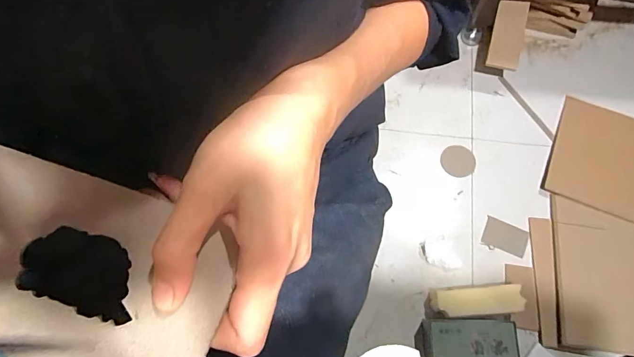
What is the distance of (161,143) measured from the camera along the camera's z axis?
10.40 inches

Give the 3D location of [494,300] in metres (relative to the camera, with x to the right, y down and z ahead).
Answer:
(0.405, 0.278, 0.849)

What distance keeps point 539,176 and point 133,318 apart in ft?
3.534

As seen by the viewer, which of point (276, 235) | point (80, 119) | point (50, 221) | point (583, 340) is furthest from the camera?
point (583, 340)

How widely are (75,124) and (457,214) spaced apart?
0.902 meters

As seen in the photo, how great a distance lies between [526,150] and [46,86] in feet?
3.546

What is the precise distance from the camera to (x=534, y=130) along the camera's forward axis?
3.439 ft

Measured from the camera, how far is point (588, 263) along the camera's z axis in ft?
2.921

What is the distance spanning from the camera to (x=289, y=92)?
7.95 inches

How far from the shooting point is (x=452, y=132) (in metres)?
1.079

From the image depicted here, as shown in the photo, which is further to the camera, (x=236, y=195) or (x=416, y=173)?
(x=416, y=173)

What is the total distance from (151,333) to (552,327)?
0.955m

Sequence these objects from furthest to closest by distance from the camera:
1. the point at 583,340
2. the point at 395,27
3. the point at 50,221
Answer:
1. the point at 583,340
2. the point at 395,27
3. the point at 50,221

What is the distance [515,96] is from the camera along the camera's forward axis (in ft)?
3.579

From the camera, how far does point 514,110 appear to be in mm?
1078

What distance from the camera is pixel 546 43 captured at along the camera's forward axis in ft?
3.794

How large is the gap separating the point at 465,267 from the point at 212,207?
87.5cm

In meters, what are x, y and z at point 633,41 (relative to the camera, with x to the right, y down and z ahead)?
(1.051, -0.456, 1.246)

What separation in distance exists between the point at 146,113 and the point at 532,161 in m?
1.034

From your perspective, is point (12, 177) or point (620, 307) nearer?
point (12, 177)

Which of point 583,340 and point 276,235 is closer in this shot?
point 276,235

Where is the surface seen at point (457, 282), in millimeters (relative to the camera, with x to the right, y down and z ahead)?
(338, 250, 900)

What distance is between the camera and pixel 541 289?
2.925 ft
